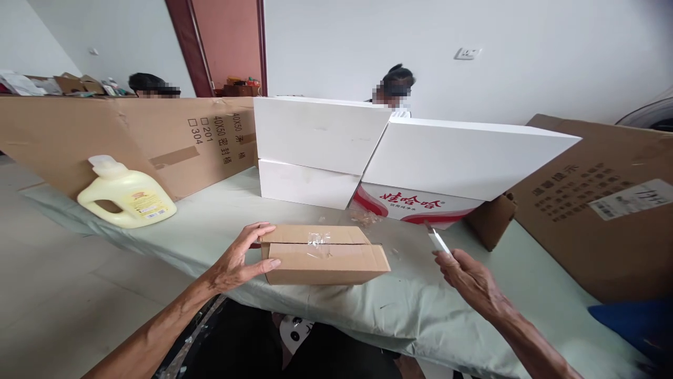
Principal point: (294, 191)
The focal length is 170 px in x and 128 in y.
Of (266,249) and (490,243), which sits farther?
(490,243)

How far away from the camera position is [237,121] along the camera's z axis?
704 millimetres

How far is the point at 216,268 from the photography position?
26.5 cm

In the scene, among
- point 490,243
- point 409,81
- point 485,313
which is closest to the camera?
point 485,313

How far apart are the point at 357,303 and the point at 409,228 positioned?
36.8cm

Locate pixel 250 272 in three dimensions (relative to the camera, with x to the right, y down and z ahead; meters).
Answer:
(-0.066, 0.161, 0.248)

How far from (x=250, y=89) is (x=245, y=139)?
200.67 inches

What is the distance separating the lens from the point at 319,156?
49.5cm

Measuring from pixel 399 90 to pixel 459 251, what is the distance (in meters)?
1.258

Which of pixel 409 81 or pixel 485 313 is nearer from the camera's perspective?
pixel 485 313

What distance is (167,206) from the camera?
553mm

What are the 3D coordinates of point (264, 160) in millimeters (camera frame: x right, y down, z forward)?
(-101, -136, 557)

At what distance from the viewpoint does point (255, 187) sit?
75.4cm

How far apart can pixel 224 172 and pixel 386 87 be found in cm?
120.0

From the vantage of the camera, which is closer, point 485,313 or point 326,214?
point 485,313

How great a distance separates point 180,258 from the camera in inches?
19.04

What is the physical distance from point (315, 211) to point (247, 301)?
0.400 meters

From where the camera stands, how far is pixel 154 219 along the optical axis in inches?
21.00

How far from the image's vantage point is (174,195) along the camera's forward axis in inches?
24.78

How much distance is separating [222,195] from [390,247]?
0.659 metres

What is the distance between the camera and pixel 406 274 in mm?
443

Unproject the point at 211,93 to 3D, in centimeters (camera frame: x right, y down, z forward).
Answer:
(-101.2, -156.9, 202.3)

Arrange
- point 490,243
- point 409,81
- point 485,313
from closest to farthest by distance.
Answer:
1. point 485,313
2. point 490,243
3. point 409,81
